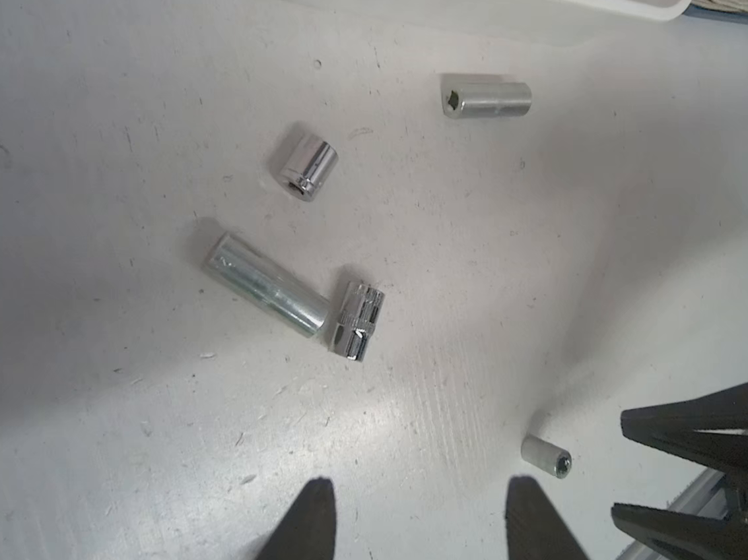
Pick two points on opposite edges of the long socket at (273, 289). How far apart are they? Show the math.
Actual span ~ 5.1 cm
Edges: (212, 250), (324, 322)
Apparent span = sqrt((324 - 212)**2 + (322 - 250)**2) = 133 px
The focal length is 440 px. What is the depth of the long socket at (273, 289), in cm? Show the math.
Depth = focal length * actual span / apparent span = 440 * 5.1 / 133 = 16.9 cm
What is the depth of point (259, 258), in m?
0.171
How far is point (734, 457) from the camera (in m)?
0.202
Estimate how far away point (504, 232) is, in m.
0.252
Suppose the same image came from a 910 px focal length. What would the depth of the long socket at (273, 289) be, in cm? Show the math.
Depth = focal length * actual span / apparent span = 910 * 5.1 / 133 = 34.9 cm
